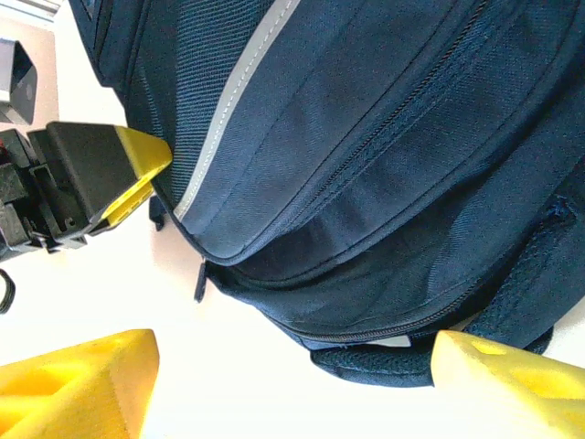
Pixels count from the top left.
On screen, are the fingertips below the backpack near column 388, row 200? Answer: yes
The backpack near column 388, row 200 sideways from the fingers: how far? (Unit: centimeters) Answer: 4 cm right
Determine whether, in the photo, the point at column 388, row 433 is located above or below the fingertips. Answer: below
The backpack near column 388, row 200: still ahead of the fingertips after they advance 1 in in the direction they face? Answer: yes
